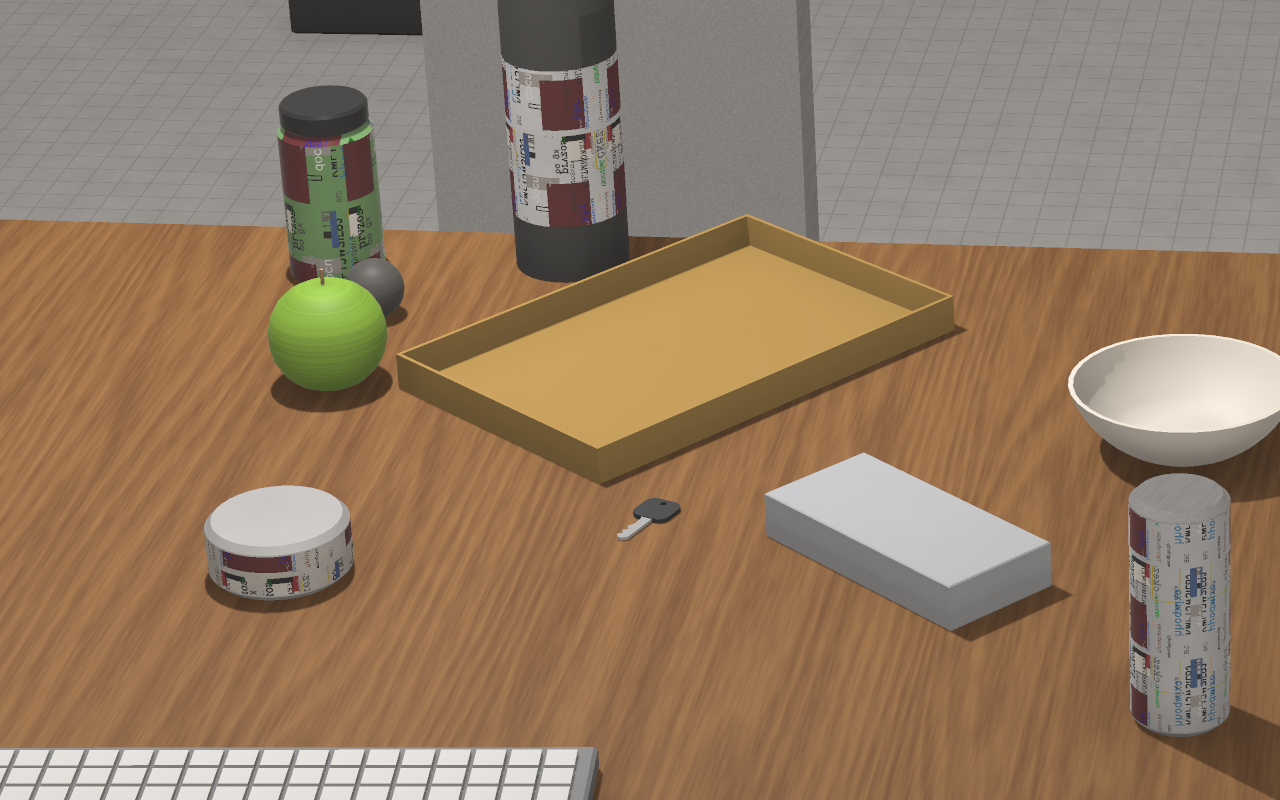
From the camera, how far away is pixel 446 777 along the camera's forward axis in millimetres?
2295

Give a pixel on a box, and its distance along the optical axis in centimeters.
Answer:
(908, 541), 248.0 centimeters

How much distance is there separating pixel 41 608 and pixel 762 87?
1487 mm

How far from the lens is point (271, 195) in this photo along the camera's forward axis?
198.04 inches

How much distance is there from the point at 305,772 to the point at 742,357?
0.570 m

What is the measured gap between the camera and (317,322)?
272.8 centimetres

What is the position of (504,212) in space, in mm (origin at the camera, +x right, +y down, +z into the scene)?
(-123, -171, 3990)

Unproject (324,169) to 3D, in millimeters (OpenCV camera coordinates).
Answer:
(-206, -151, 2864)

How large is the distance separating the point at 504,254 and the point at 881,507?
1.681 feet

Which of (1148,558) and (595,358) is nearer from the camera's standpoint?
(1148,558)

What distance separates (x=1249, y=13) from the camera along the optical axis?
5.377 meters

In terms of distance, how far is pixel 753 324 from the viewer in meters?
2.817

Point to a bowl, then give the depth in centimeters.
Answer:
[1179, 397], 267.1 centimeters

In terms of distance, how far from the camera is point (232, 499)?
2.561m

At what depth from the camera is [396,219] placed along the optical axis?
194.74 inches

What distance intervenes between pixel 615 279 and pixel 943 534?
448 millimetres

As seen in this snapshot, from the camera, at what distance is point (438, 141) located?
13.029 ft

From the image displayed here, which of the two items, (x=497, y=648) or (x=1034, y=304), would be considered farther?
(x=1034, y=304)

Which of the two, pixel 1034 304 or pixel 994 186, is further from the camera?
pixel 994 186
